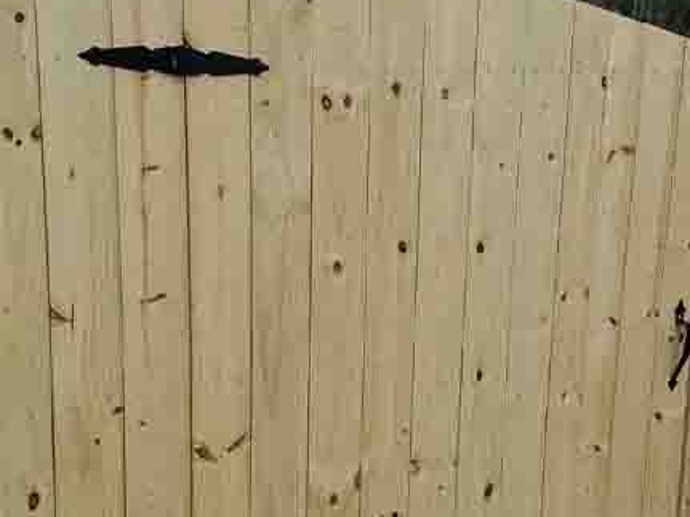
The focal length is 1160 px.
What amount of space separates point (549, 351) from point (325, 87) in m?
0.99

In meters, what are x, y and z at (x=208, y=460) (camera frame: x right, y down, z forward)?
(-0.30, 0.45, 2.58)

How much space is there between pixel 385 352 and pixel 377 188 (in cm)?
40

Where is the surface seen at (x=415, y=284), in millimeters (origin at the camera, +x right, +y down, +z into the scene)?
(172, 63, 2825)

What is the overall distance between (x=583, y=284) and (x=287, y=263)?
0.92 m

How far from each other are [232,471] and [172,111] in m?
0.81

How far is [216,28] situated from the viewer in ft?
8.00

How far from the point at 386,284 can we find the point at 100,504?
83 cm

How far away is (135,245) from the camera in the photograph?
2.42 meters

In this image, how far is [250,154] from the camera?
8.29 ft

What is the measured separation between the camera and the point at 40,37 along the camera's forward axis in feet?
7.41

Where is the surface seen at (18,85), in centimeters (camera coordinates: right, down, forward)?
(-61, -32, 225)

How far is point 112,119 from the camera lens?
92.6 inches

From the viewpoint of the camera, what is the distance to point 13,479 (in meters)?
2.35

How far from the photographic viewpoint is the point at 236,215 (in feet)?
8.32

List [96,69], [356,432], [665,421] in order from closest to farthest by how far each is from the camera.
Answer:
[96,69], [356,432], [665,421]

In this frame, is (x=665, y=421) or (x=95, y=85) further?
(x=665, y=421)

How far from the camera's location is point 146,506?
252cm

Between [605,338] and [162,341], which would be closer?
[162,341]

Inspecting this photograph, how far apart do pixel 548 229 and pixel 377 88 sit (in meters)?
0.65

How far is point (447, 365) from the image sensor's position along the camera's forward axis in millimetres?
2916

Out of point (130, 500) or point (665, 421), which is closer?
point (130, 500)

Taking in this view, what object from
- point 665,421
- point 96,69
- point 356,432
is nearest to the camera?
point 96,69
